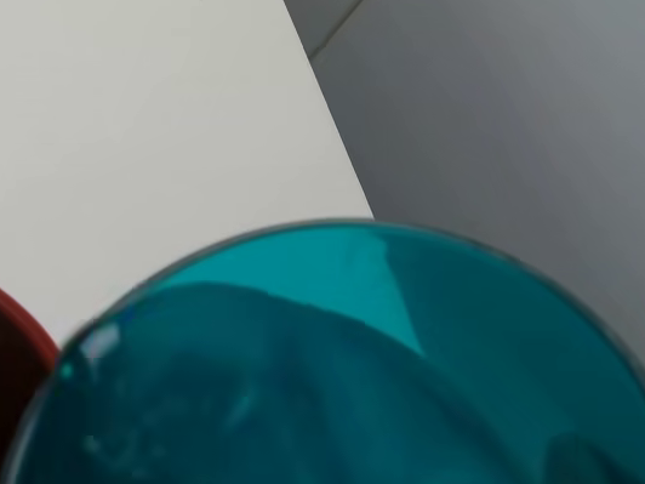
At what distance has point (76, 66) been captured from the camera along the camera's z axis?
281 millimetres

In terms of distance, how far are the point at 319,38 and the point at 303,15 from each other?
21 millimetres

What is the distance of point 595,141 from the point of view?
37.6 cm

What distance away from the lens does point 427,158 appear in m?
0.45

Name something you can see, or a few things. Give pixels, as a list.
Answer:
- teal cup (338, 394)

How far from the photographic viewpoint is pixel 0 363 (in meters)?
0.15

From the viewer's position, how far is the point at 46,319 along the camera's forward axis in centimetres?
24.1

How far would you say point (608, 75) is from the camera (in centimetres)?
36.7

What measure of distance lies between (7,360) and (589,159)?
1.019 feet

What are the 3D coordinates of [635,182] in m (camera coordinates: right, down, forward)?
(0.154, -0.029, 0.365)

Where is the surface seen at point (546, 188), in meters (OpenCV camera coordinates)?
(0.120, -0.029, 0.399)

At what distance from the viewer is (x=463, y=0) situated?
41.6cm

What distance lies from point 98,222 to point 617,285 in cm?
26.0

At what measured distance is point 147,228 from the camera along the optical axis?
0.902 ft

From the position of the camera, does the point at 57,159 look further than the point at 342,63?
No

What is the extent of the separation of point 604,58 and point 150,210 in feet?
0.77

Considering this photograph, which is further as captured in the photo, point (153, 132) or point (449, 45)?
point (449, 45)
